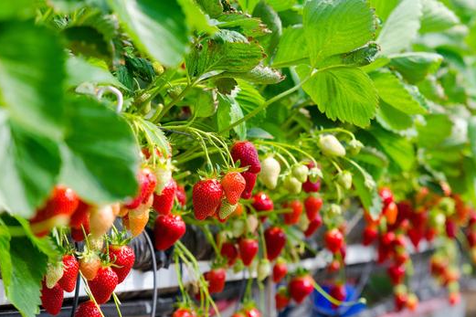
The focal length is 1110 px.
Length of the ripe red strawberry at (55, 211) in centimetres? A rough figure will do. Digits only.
4
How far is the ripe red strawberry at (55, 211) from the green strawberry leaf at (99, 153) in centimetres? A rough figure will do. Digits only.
7
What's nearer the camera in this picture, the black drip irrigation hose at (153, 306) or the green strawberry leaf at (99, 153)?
green strawberry leaf
